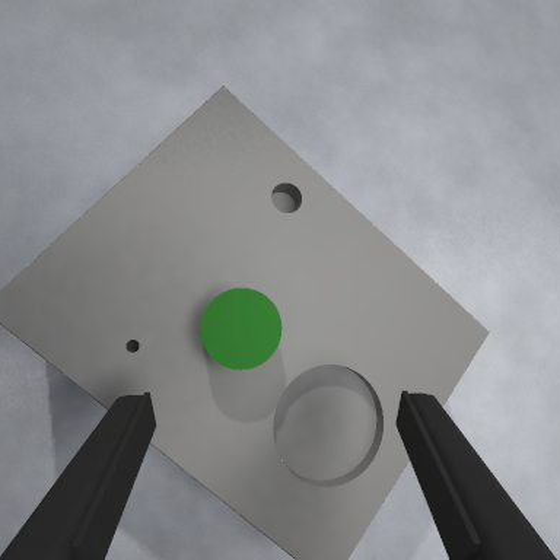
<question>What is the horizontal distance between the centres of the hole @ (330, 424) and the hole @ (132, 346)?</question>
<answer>7.5 cm</answer>
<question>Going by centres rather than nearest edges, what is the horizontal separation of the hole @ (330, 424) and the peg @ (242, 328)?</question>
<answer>4.9 cm</answer>
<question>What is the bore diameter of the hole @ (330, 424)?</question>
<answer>4.3 cm</answer>
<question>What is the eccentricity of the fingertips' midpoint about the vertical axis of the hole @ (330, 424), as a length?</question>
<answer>3.0 cm</answer>
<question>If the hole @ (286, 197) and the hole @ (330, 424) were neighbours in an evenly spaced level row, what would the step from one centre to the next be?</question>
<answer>8.6 cm</answer>
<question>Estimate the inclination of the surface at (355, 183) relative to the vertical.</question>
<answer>90 deg</answer>
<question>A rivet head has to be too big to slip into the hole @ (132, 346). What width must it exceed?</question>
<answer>0.4 cm</answer>
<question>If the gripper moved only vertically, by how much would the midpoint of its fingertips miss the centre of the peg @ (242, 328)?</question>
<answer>2.2 cm</answer>
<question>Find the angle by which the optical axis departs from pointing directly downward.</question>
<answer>15 deg</answer>
